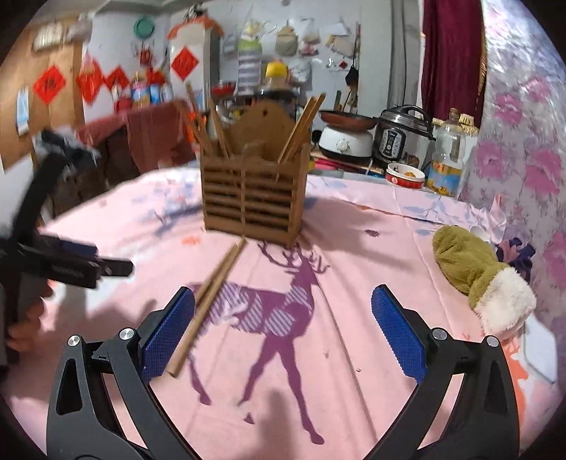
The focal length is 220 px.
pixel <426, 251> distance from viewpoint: 291 mm
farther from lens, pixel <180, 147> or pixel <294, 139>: pixel <180, 147>
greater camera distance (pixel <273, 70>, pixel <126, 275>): pixel <273, 70>
